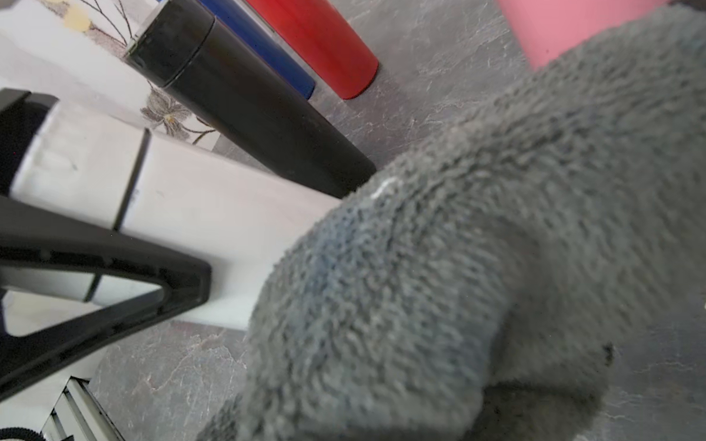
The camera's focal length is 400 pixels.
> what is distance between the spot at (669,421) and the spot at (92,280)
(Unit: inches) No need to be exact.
~9 inches.
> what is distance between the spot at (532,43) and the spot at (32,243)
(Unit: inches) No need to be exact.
~8 inches.
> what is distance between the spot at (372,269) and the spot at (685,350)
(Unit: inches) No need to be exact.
~8 inches.
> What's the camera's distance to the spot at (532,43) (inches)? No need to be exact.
~7 inches.
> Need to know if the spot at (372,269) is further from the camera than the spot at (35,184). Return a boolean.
False
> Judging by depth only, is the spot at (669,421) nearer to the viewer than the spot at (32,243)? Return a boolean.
False
